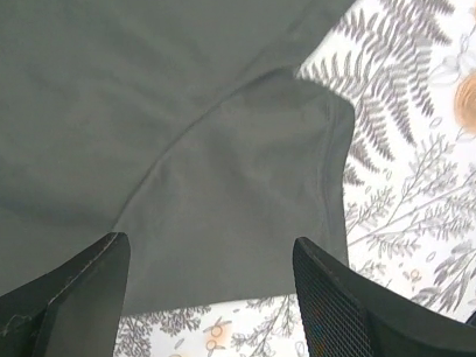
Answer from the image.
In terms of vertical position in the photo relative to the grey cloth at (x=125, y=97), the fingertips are further down.
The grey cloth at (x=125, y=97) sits 11.7 cm from the gripper's fingertips.
